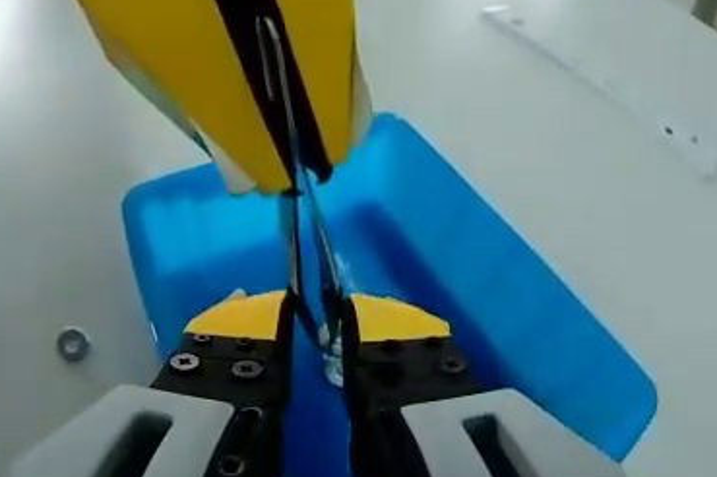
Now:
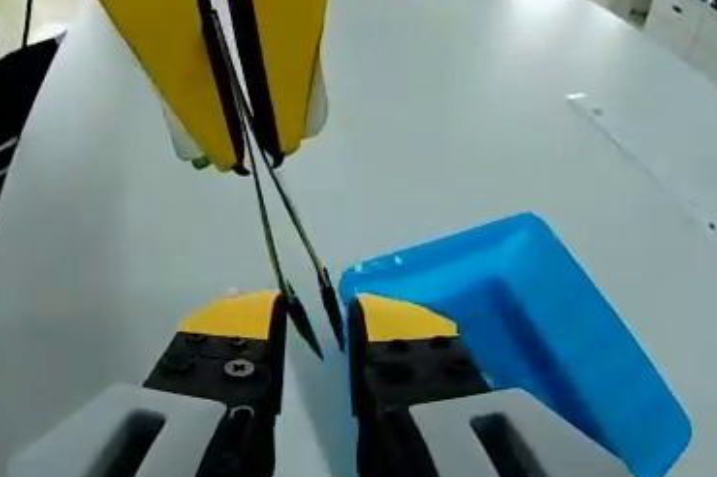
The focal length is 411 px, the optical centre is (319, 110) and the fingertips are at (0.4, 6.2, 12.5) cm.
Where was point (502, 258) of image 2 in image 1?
[374, 180]
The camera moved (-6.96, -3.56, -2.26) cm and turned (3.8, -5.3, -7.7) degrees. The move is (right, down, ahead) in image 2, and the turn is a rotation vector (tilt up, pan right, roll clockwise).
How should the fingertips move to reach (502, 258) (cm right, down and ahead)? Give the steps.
In image 1: (374, 180)
Lens distortion: too large to triangulate
Depth ≈ 20.8 cm
Right of the camera ≈ 10.5 cm
Down from the camera ≈ 8.5 cm
From the fingertips = (right, down, depth) - fingertips = (10.5, 8.5, 20.8) - (0.4, 6.2, 12.5) = (10.1, 2.3, 8.3) cm
Would closing now pinch that exact spot? no
